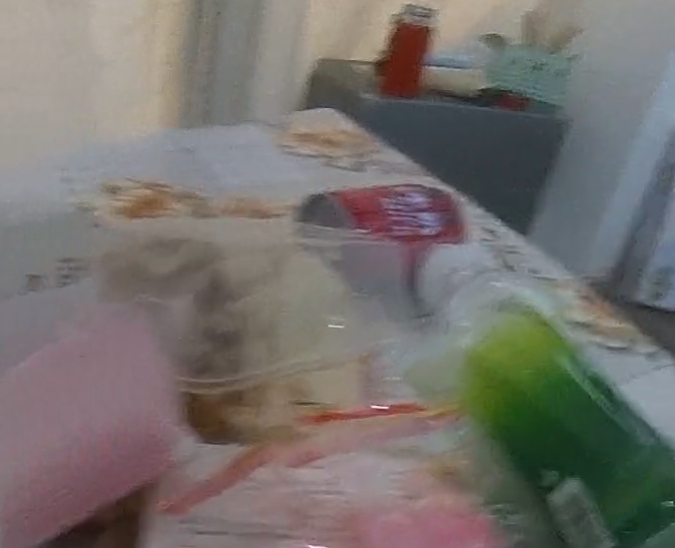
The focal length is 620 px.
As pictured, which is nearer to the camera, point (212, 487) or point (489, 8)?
point (212, 487)

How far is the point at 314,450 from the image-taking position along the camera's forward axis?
0.18m

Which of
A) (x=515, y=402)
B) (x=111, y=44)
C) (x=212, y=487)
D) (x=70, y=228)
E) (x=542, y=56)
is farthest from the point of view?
(x=542, y=56)

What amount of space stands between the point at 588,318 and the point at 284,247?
0.781ft

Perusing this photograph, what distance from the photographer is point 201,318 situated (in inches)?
9.06

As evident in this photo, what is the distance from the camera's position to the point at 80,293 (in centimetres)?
33.4

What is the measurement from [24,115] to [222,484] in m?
0.99

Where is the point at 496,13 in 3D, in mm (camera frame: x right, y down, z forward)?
(357, -663, 1393)

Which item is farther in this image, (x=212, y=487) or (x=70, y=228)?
(x=70, y=228)

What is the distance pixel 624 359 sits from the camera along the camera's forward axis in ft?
1.17

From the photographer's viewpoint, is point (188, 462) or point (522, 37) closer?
point (188, 462)

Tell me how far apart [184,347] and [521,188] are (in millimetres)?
1244

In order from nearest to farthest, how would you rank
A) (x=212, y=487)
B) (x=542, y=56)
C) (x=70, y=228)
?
(x=212, y=487) → (x=70, y=228) → (x=542, y=56)

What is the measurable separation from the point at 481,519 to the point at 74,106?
1.02 meters

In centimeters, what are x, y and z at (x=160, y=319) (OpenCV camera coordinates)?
(-6.7, 1.5, 22.8)

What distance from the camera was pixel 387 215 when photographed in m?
0.34

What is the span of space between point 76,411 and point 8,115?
93.8 centimetres

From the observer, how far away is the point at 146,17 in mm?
976

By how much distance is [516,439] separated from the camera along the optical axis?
9.35 inches

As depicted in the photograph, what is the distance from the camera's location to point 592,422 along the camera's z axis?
217 mm

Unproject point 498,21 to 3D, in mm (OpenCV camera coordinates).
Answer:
(364, -645, 1402)

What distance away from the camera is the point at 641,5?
3.953 feet

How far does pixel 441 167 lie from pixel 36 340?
3.378 feet
